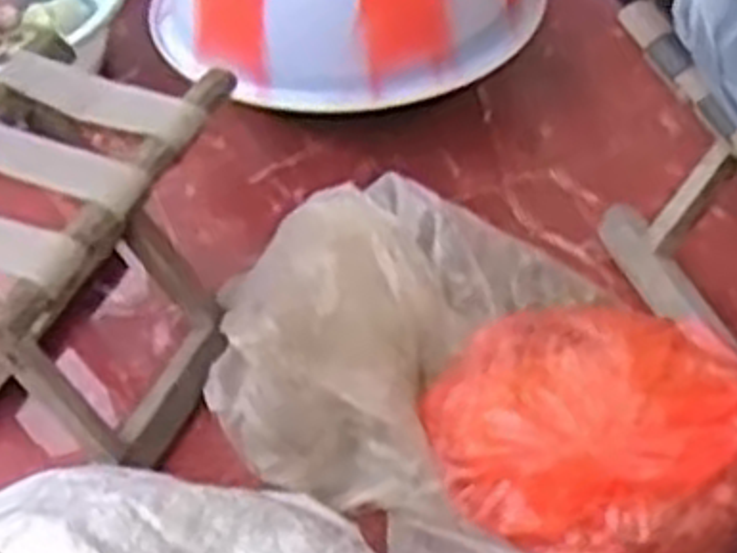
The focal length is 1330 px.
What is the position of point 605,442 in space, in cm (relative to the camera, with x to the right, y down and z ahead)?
(19.0, 13.3, 108.0)

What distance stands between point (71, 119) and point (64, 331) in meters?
0.291

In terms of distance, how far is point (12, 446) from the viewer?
3.972 feet

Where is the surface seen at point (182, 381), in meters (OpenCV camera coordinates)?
(-0.172, 0.097, 1.230)

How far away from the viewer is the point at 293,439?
116.4 cm

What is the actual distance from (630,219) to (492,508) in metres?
0.394

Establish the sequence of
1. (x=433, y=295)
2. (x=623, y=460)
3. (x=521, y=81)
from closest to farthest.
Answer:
(x=623, y=460), (x=433, y=295), (x=521, y=81)

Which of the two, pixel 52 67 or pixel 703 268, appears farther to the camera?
pixel 703 268

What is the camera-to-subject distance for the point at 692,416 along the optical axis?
107.9 centimetres

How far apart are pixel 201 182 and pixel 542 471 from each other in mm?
569

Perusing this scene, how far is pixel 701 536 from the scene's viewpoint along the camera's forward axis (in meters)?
1.060

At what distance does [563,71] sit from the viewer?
1.601 m

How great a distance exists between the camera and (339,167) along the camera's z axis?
57.08 inches

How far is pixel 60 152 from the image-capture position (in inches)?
42.16

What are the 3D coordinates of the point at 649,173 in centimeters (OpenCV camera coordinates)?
(29.4, -10.8, 140.3)

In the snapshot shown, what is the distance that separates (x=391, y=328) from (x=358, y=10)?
1.086 feet

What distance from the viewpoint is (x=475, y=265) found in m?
1.215

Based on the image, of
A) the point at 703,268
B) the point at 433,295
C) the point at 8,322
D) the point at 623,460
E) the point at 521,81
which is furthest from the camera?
the point at 521,81

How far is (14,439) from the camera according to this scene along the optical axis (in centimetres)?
121.1

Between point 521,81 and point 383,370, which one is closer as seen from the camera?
point 383,370

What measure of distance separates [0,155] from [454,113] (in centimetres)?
51.9

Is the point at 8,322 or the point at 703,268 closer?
the point at 8,322

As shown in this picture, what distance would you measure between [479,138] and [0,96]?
0.519 metres
